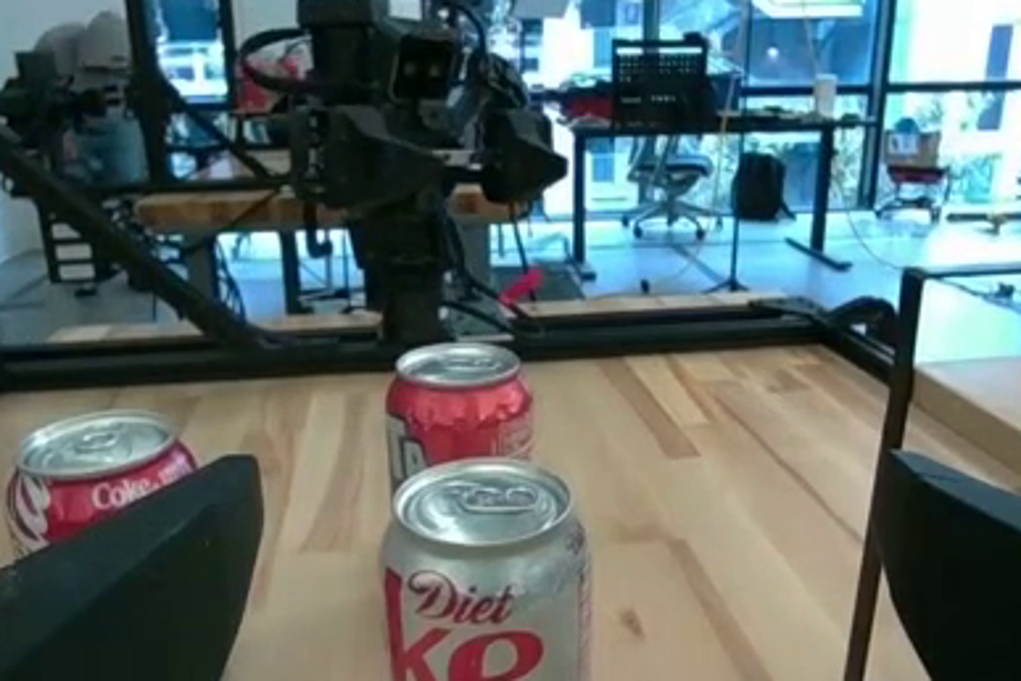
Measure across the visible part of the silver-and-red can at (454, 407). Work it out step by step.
True size ≈ 6.2 cm
Edges: (387, 423), (528, 390)
Apparent size = √((528 − 387)² + (423 − 390)²) = 145 px
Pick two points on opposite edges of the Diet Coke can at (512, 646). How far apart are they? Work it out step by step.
True size ≈ 5.8 cm
Edges: (389, 646), (587, 646)
Apparent size = 587 − 389 = 198 px
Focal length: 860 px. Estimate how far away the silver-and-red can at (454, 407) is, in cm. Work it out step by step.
Distance from the camera = focal length × true size ÷ apparent size = 860 × 6.2 ÷ 145 = 36.8 cm
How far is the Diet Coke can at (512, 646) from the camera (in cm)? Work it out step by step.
Distance from the camera = focal length × true size ÷ apparent size = 860 × 5.8 ÷ 198 = 25.2 cm
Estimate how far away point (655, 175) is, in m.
3.737
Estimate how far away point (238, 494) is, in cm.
9.8
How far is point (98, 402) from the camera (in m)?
0.682
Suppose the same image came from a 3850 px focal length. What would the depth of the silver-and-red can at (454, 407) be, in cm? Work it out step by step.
Distance from the camera = focal length × true size ÷ apparent size = 3850 × 6.2 ÷ 145 = 164.6 cm
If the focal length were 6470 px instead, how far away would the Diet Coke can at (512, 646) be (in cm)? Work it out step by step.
Distance from the camera = focal length × true size ÷ apparent size = 6470 × 5.8 ÷ 198 = 189.5 cm
